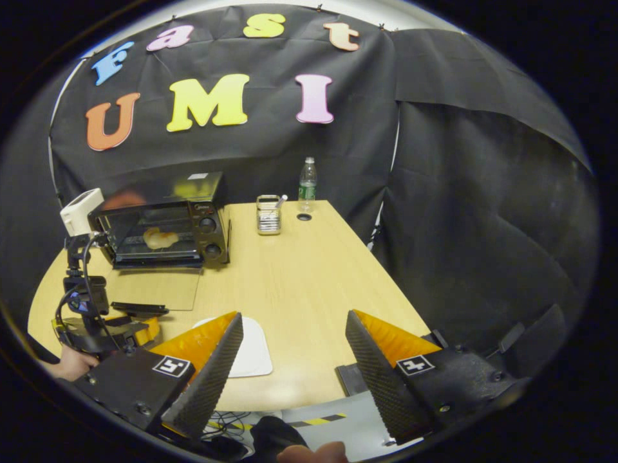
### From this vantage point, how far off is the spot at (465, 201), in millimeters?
651mm

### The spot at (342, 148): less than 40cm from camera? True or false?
False

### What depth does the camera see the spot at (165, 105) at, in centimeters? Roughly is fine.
56cm

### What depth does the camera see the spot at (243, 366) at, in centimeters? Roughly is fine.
24cm

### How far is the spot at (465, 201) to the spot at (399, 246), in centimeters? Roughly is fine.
49cm

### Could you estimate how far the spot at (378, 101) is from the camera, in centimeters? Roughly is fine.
83cm

